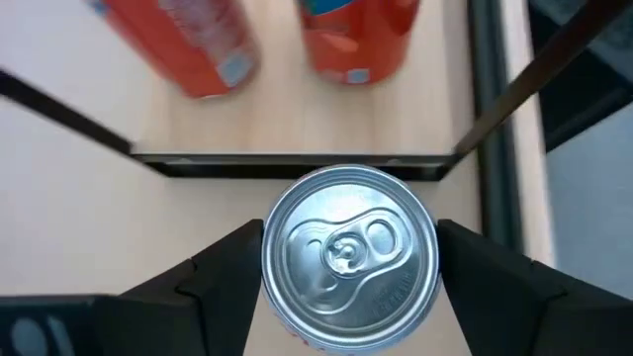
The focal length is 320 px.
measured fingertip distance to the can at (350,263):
0.016 m.
